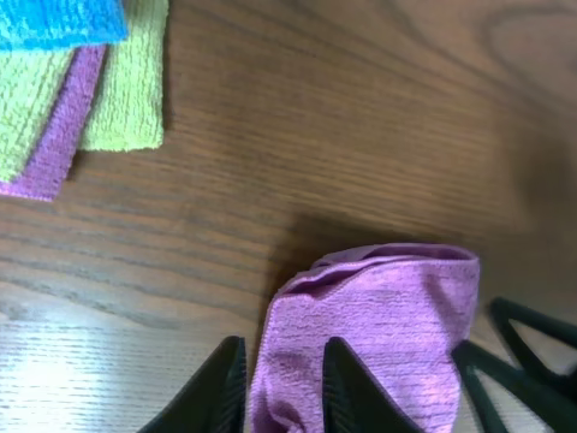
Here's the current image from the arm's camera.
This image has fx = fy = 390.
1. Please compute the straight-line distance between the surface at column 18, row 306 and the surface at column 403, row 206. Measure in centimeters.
approx. 25.8 cm
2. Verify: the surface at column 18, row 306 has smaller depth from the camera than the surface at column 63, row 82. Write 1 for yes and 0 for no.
0
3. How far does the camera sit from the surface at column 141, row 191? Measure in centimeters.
approx. 23.6 cm
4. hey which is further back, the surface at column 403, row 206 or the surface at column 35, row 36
the surface at column 403, row 206
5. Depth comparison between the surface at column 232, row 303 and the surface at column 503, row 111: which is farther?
the surface at column 503, row 111
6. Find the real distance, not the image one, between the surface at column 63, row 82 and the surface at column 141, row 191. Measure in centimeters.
approx. 7.6 cm
